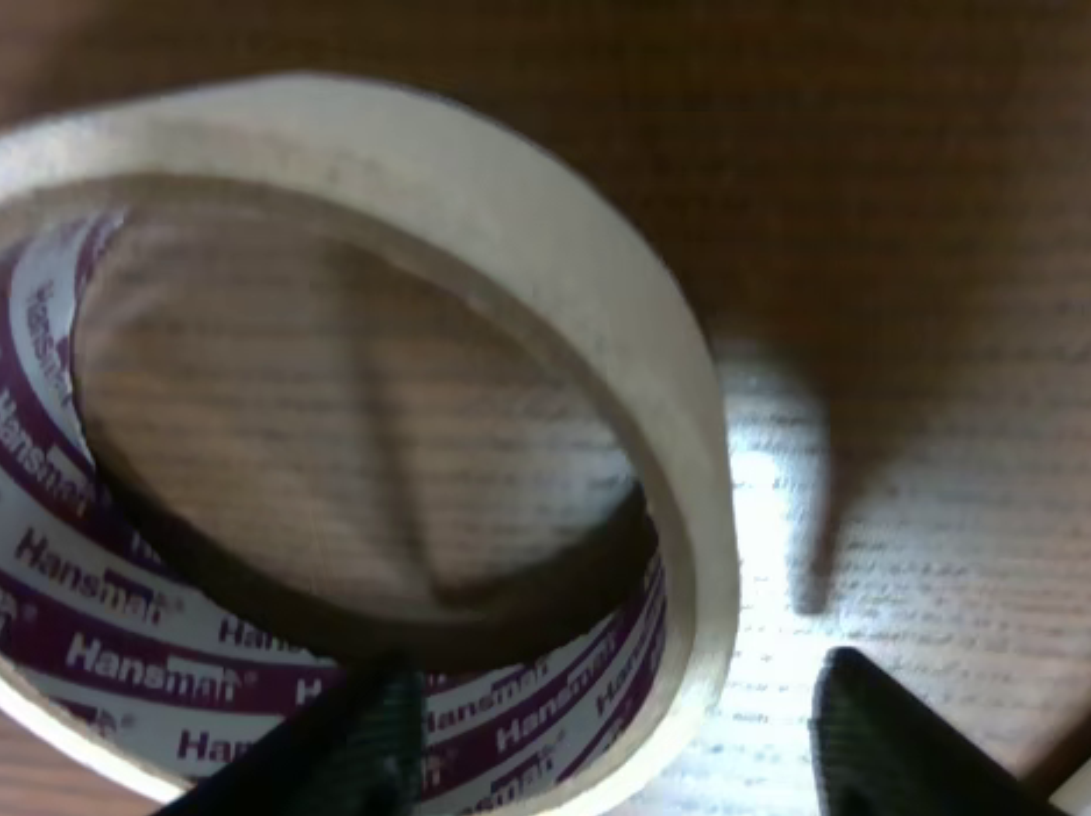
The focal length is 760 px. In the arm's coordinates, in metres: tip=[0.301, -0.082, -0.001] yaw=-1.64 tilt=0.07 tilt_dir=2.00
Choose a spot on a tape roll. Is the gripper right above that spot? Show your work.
Tape roll: pixel (340, 152)
Where the gripper would land: (605, 687)
Offset right in the picture ≈ -0.019 m
Offset up in the picture ≈ 0.066 m
Picture right, in the arm's axes = (cos(yaw), sin(yaw)) = (cos(-1.64), sin(-1.64)) = (-0.069, -0.998)
Picture up, in the arm's axes = (-sin(yaw), cos(yaw)) = (0.998, -0.069)
Move = offset right · picture right + offset up · picture up = -0.019 · (-0.069, -0.998) + 0.066 · (0.998, -0.069) = (0.067, 0.014) m
Goal = tip + move = (0.301, -0.082) + (0.067, 0.014) = (0.368, -0.068) m
Distance to move = √(0.067² + 0.014²) = 0.068 m
Lined up (within 0.02 m)? 0.068 ≥ 0.02, so no
